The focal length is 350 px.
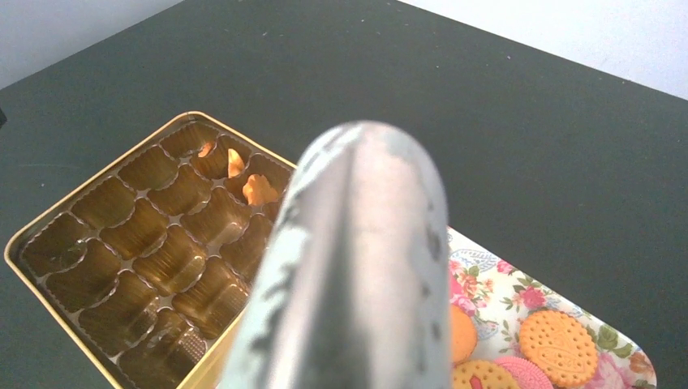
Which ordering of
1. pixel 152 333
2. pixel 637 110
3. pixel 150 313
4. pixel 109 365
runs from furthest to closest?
pixel 637 110 > pixel 150 313 > pixel 152 333 > pixel 109 365

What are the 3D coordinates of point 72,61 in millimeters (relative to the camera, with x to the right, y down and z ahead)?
(-376, -189, 488)

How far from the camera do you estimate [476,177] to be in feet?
1.111

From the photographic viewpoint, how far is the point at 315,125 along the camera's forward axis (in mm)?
389

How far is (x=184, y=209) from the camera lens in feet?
0.986

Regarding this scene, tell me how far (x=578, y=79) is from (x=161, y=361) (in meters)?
0.512

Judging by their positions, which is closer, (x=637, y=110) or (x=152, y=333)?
(x=152, y=333)

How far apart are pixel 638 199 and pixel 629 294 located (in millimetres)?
101

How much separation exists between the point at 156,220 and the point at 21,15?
1.469ft

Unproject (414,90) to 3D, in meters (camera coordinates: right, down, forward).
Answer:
(0.088, -0.125, 0.418)

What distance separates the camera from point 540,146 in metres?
0.359

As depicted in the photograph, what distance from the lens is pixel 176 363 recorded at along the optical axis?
0.237 metres

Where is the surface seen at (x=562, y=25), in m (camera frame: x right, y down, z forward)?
(0.283, -0.217, 0.442)

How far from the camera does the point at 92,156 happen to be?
375 mm

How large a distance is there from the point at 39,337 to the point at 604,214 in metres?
0.476

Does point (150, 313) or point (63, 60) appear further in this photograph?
point (63, 60)

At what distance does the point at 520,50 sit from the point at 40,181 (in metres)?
0.581

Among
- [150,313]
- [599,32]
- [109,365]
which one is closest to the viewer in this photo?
[109,365]

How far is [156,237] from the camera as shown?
0.290 metres

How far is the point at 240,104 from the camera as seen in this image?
413 mm

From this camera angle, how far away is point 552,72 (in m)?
0.429

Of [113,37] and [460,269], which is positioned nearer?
[460,269]

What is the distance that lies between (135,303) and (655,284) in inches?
15.67
